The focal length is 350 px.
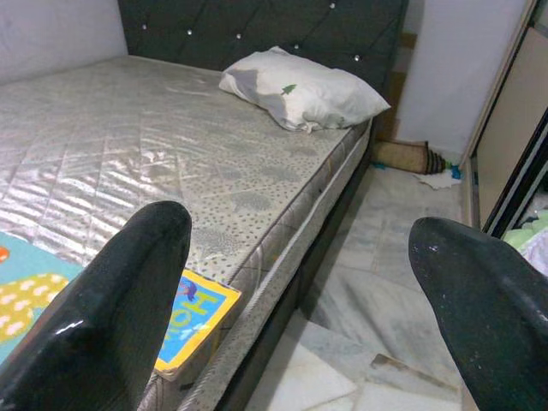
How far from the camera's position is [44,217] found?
714mm

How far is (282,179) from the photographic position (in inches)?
34.99

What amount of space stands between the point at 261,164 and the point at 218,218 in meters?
0.256

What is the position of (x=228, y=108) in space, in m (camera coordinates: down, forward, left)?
(-0.359, 1.294, 0.181)

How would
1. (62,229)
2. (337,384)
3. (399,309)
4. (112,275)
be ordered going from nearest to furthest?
1. (112,275)
2. (62,229)
3. (337,384)
4. (399,309)

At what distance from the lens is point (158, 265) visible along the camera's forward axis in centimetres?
7.8

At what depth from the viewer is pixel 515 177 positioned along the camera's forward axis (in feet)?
3.290

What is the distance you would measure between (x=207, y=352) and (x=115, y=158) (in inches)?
24.42

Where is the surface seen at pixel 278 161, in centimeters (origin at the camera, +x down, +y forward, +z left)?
(-12.1, 96.6, -0.4)

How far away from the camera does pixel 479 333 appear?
0.235 feet

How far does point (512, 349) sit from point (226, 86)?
1477 mm

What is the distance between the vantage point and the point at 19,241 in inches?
25.78

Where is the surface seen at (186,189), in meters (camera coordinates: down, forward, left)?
(-0.037, 0.824, 0.213)

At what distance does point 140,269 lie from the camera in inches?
2.71

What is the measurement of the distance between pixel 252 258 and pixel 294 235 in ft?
0.543

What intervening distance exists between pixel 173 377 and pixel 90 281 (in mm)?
454

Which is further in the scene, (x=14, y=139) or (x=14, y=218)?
(x=14, y=139)

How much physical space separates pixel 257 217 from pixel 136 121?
653mm

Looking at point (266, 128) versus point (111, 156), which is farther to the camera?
point (266, 128)

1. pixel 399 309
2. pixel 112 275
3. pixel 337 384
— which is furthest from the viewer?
pixel 399 309

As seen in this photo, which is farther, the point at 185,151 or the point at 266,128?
the point at 266,128

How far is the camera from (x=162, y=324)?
0.084 m

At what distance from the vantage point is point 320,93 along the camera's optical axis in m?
1.130
